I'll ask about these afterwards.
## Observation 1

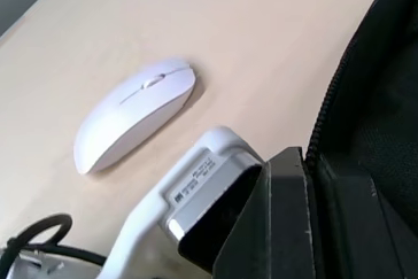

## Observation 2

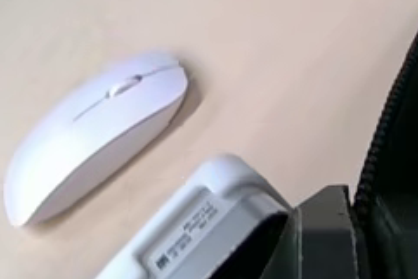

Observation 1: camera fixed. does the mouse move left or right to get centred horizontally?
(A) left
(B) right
(B) right
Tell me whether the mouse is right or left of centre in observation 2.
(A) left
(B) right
(A) left
